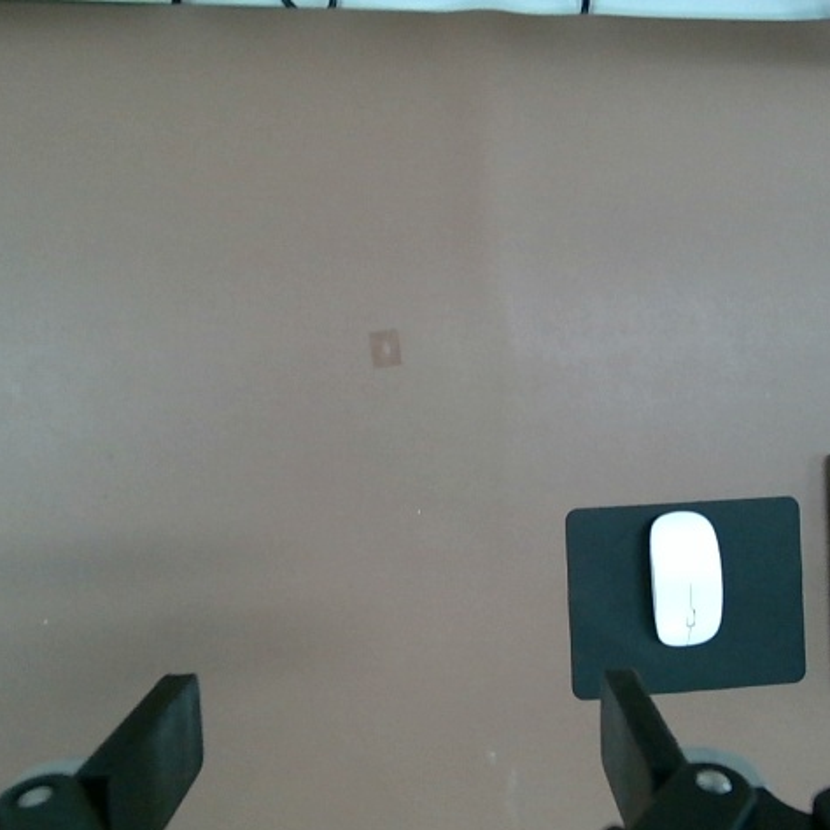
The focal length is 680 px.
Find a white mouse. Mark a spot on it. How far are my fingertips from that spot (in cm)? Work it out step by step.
Where the fingertips would meet: pixel (404, 684), depth ~ 16.4 cm
White mouse: pixel (683, 541), depth ~ 56.3 cm
Forward = object depth - fingertip depth = 56.3 - 16.4 = 39.9 cm
Right of the fingertips ~ 20.7 cm
Down from the fingertips ~ 3.3 cm
Straight-line distance = sqrt(forward**2 + right**2 + down**2) = sqrt(39.9**2 + 20.7**2 + 3.3**2) = 45.1 cm
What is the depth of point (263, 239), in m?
0.549
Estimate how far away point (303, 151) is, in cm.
55.1
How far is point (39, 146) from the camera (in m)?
0.535
